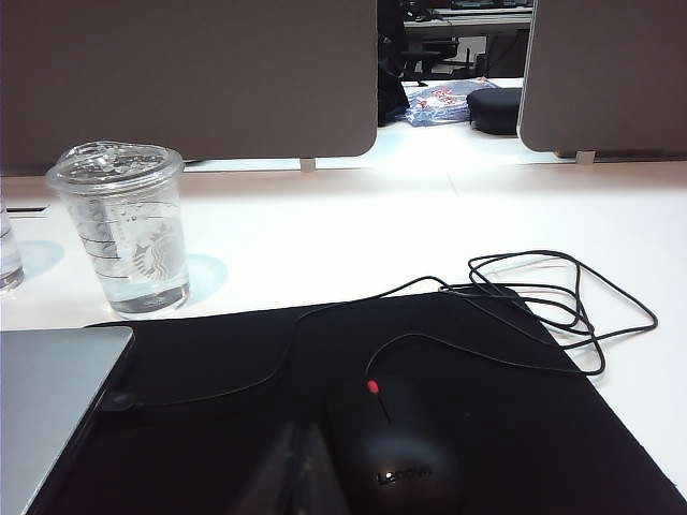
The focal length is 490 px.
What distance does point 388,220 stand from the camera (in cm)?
55.9

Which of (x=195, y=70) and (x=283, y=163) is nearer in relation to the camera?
(x=195, y=70)

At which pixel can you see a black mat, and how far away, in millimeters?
(242, 359), 345 millimeters

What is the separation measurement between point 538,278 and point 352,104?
35.9 cm

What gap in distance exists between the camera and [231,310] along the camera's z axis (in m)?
0.409

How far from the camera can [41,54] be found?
0.634 metres

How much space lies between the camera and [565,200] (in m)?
0.597

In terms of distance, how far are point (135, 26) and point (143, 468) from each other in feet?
1.819

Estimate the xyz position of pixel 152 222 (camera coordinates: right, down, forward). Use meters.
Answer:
(-0.147, -0.025, 0.365)

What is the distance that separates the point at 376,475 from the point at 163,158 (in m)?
0.276

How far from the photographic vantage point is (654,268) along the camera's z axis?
0.450 m

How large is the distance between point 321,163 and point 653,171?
1.537ft

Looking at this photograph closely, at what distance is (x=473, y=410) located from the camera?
0.300m

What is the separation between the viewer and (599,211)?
56.5cm

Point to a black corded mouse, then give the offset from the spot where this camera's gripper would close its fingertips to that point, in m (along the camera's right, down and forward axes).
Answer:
(392,452), offset (0.030, 0.059, 0.145)

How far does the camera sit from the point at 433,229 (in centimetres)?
53.6

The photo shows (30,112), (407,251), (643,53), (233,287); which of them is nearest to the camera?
(233,287)

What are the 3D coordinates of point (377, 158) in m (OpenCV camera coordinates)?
(0.043, -0.153, 0.764)

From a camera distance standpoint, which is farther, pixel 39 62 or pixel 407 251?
pixel 39 62
